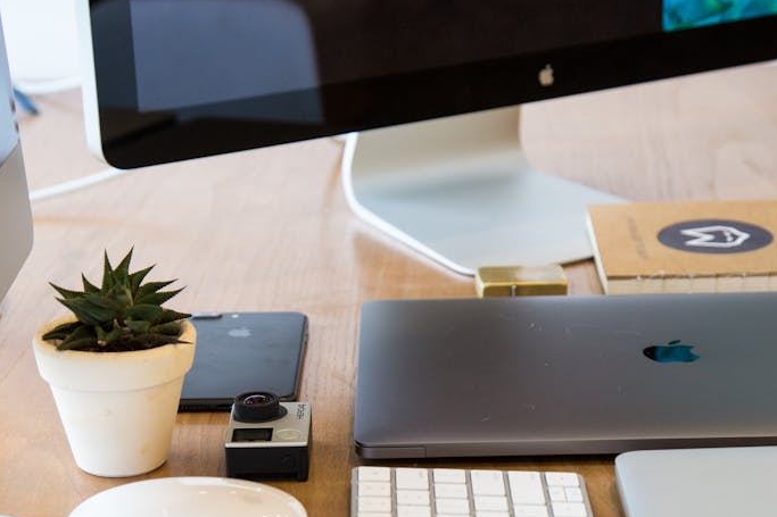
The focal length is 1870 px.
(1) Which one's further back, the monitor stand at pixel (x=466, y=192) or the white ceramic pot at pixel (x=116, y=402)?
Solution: The monitor stand
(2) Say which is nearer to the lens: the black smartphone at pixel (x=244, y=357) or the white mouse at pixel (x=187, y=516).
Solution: The white mouse
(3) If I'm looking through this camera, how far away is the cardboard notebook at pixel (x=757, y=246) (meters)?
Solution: 1.095 meters
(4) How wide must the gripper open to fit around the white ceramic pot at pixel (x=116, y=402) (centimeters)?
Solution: 8.3 centimeters
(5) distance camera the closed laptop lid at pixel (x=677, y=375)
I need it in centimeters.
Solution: 94.6 centimeters
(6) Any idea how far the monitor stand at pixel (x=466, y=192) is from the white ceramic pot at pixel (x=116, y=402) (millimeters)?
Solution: 405 millimeters
